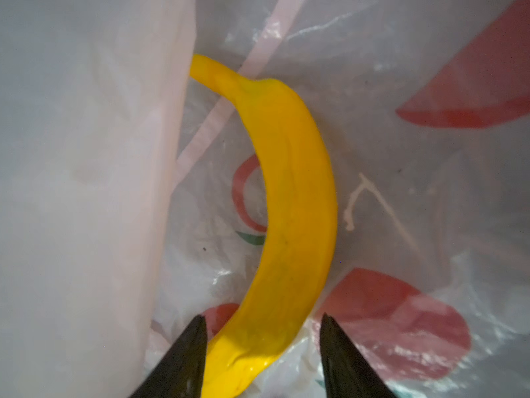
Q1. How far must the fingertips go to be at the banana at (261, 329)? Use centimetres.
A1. Roughly 1.0cm

